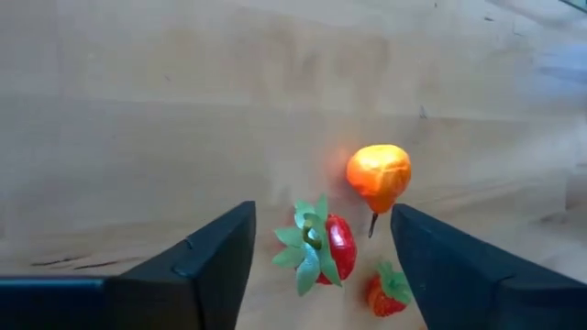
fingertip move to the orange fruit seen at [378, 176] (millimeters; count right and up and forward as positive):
+30, +2, +37
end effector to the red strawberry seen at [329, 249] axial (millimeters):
17
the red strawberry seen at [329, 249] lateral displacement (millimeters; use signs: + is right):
+5
